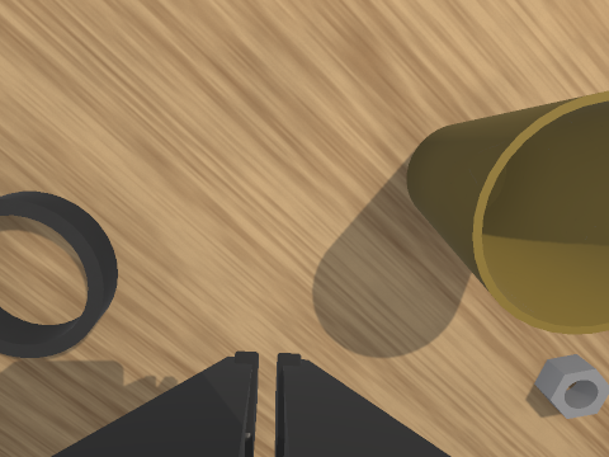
Along the camera's viewing axis, the cup @ [558, 207] is 0.216 m out.
The direct distance between the cup @ [558, 207] and the nut @ [576, 395] works out to 0.149 m.
Seen from the camera, the spot at pixel [485, 279] lies at a depth of 0.153 m.
